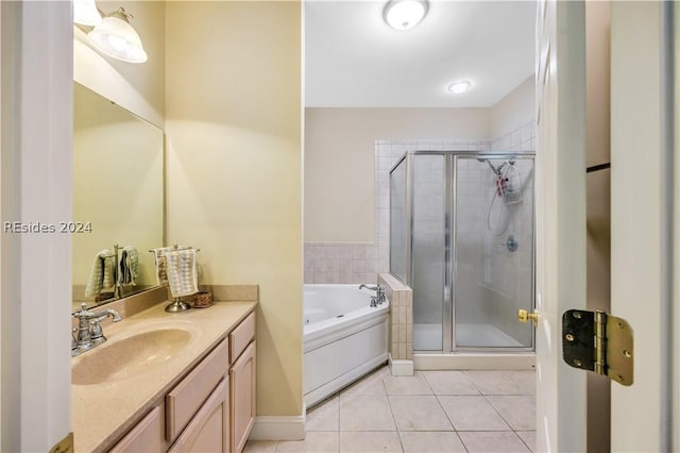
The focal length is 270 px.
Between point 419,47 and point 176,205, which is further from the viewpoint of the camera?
point 419,47

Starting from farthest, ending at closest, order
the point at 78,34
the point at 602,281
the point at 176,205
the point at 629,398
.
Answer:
1. the point at 176,205
2. the point at 78,34
3. the point at 602,281
4. the point at 629,398

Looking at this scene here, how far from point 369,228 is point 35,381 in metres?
3.19

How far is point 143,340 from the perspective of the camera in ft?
3.81

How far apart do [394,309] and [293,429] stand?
117cm

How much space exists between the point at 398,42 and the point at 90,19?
1.95m

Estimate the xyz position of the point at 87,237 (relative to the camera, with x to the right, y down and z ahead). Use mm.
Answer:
(-1069, 47, 1157)

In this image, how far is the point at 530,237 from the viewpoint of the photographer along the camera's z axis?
2.67 m

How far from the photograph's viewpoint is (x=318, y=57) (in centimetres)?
238

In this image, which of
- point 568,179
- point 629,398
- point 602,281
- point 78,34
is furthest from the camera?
point 78,34

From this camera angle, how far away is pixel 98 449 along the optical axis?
55 centimetres

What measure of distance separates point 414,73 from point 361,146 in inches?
39.5

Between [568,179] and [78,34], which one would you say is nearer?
[568,179]

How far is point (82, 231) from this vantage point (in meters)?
1.14

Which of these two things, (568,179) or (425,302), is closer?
(568,179)

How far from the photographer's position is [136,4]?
142 cm

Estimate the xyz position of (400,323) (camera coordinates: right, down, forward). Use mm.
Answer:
(521, 843, 2369)

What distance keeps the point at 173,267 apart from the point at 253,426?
1.05 metres

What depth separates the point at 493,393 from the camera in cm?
208

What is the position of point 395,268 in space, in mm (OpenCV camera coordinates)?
(645, 485, 3160)

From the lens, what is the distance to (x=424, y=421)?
177cm

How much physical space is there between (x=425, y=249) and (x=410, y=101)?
5.79ft

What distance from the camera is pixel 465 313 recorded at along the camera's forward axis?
2820 millimetres
